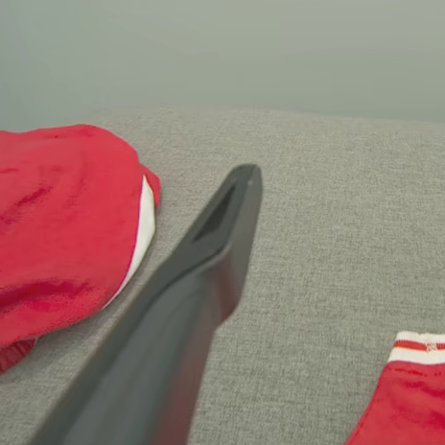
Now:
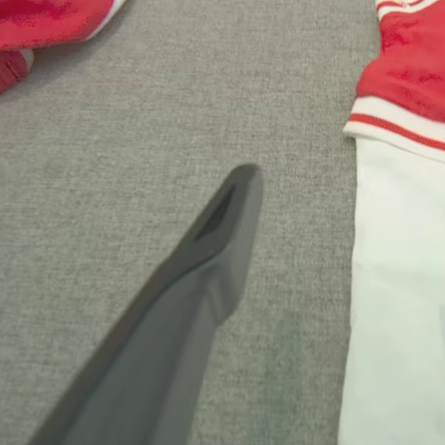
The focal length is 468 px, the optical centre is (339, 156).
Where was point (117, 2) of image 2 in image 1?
[131, 270]
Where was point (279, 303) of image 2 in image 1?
out of view
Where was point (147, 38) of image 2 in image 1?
hidden
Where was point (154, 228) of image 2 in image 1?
out of view
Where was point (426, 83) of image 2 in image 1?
[415, 417]
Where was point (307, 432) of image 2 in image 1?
out of view
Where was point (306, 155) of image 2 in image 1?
out of view
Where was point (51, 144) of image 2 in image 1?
out of view
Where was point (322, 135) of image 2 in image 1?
out of view
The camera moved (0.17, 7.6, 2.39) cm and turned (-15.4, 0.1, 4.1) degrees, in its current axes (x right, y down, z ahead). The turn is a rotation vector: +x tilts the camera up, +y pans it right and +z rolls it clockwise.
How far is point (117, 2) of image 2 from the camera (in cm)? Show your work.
In image 1: (131, 270)
Lens distortion: small
With the camera's turn undone = (131, 270) rotated by (15.4, -0.1, -4.1) degrees = (141, 156)
Shift in y = 156 - 2 = 154 px
Pixels from centre = 156 - 156 = 0 px
Depth = (focal length * move down - pixels from centre * move ahead) / shift = (468 * 7.6 - 0 * 2.39) / 154 = (3556.8 - 0) / 154 = 3556.8 / 154 = 23.1 cm
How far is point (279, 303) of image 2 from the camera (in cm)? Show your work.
In image 1: out of view, so can't triangulate
Depth ~ 14.0 cm
